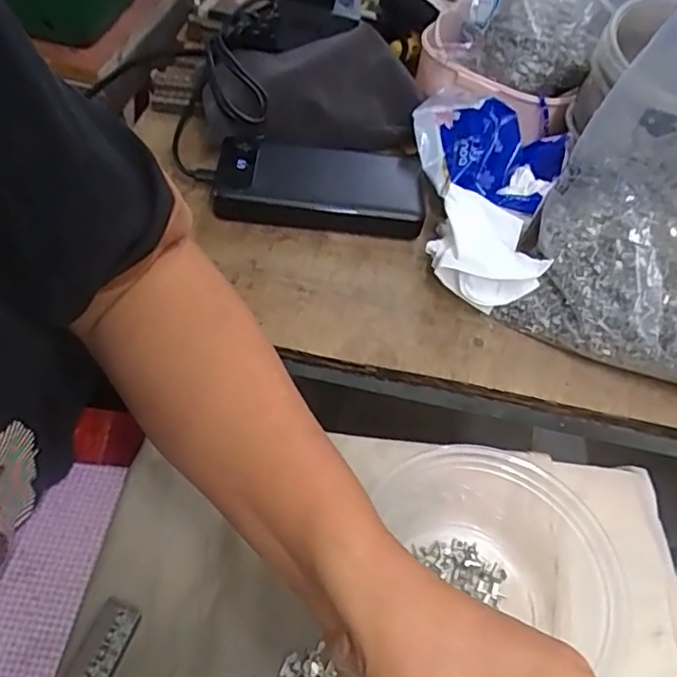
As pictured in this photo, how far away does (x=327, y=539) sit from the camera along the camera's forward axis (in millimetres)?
230

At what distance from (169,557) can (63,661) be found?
0.067 meters

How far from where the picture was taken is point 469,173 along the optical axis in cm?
48.8

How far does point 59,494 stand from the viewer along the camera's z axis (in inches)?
13.78

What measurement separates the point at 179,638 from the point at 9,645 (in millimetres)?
82

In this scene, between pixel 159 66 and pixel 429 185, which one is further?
pixel 159 66

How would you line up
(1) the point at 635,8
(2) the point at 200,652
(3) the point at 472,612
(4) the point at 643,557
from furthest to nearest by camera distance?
(1) the point at 635,8
(4) the point at 643,557
(2) the point at 200,652
(3) the point at 472,612

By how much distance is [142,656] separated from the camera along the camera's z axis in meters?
0.304

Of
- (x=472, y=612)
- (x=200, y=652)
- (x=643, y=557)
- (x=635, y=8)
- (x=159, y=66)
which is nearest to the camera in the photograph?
(x=472, y=612)

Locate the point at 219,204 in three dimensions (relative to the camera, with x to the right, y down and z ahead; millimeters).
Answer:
(-87, -98, 452)

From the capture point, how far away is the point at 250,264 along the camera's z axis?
1.425ft

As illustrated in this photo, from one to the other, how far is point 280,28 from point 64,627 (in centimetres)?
48.5

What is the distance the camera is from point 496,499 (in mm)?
375

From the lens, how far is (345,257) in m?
0.455

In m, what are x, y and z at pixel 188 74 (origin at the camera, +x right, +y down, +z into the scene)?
(-0.135, -0.237, 0.553)

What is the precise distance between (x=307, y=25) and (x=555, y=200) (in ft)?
0.887

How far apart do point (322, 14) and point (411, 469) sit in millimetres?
401

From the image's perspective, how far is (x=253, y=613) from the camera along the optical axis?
0.322 m

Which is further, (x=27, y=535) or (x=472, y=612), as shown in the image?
(x=27, y=535)

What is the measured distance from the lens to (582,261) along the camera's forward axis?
41.1cm

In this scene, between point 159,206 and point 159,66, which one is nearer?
point 159,206

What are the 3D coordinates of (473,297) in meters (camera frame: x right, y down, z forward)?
(0.092, -0.028, 0.419)

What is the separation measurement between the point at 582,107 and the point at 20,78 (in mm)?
436
